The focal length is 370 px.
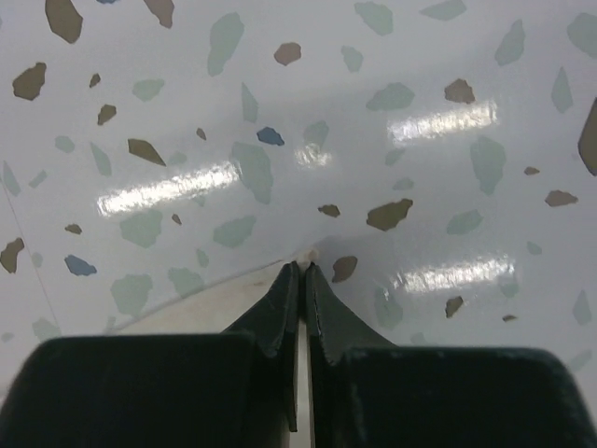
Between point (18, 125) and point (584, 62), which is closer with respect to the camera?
point (584, 62)

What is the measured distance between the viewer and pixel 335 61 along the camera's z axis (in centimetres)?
13.7

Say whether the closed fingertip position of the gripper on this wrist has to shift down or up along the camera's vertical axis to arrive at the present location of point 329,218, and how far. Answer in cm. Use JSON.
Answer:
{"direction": "up", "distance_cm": 2.2}

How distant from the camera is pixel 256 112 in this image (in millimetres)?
145

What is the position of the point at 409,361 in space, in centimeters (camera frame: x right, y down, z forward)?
(0.9, 1.2, 3.2)

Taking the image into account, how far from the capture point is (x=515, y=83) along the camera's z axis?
0.434ft

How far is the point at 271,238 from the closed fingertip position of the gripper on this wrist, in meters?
0.02

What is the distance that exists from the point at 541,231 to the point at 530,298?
2.8cm

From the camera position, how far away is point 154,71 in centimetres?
14.6

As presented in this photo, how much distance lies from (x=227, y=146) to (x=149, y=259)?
63mm

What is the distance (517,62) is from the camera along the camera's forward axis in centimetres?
13.1

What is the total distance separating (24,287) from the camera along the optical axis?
0.574 ft

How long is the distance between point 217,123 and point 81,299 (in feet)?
0.35

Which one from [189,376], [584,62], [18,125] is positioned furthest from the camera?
[18,125]

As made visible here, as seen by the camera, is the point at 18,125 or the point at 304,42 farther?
the point at 18,125

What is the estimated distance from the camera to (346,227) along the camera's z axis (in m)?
0.15

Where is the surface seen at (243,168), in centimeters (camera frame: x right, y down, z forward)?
(-2.5, -2.5, 15.0)

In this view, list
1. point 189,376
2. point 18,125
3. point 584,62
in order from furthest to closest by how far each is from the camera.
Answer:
point 18,125
point 584,62
point 189,376

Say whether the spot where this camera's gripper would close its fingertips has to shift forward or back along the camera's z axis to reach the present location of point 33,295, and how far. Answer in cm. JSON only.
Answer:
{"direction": "forward", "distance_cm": 2.6}

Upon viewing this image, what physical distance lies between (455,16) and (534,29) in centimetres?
2.8

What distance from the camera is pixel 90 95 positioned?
151mm

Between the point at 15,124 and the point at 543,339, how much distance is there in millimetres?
243

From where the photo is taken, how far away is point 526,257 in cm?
14.5

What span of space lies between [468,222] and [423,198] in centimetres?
2.0

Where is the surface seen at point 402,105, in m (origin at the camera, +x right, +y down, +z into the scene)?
(0.036, -0.047, 0.138)

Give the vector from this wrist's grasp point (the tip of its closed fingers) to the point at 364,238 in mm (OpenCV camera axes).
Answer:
(25, -14, 2)
